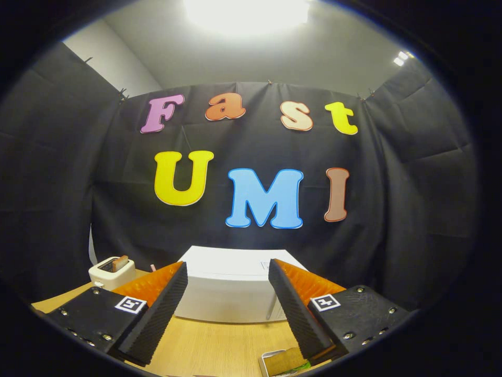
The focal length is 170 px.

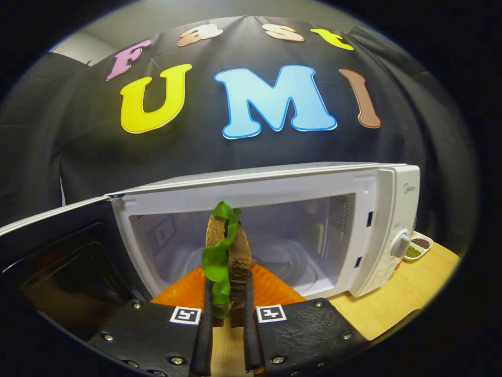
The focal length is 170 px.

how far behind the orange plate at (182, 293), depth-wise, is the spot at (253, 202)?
8.3 centimetres
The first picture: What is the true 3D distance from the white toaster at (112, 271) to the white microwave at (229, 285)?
41.8 centimetres
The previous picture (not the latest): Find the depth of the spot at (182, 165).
78.1 centimetres
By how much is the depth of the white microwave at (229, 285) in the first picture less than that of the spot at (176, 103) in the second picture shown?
6.9 centimetres
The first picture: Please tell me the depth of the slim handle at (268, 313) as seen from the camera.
38.8 centimetres
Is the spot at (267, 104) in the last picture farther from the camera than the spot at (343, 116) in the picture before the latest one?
No
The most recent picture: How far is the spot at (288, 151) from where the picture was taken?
47.1 centimetres
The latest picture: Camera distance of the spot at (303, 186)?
16.5 centimetres
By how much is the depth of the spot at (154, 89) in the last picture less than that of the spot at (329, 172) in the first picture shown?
34.4 centimetres
